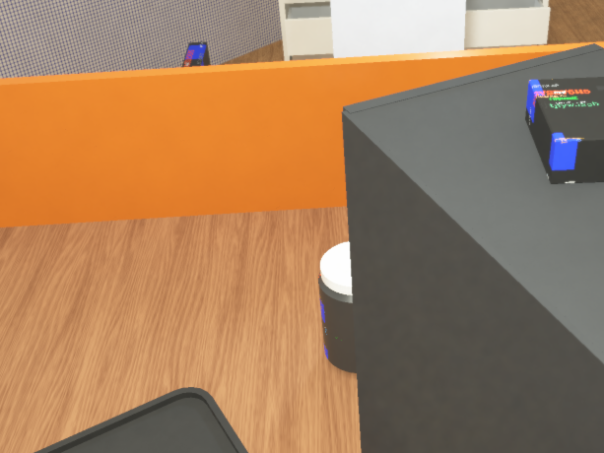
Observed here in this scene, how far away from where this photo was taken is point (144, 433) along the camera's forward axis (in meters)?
0.777

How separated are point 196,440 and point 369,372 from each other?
226 mm

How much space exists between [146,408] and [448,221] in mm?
481

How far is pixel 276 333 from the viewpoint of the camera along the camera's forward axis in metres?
0.882

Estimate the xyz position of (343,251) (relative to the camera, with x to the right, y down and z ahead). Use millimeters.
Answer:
(42, 25, 794)

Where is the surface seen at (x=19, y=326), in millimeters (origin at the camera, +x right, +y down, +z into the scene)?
(-325, 115, 929)

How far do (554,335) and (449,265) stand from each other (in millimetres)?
92

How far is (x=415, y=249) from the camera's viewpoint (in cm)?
46.7

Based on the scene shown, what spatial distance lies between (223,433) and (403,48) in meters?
1.234

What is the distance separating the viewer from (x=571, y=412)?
35.1 centimetres

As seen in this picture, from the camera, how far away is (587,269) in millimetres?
367

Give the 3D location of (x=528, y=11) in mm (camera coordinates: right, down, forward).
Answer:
(635, -604, 2189)

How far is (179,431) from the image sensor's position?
77.5 cm

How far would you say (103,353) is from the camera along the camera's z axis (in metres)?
0.880

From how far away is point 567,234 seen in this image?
39.0cm

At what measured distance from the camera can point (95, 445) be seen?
0.770 meters
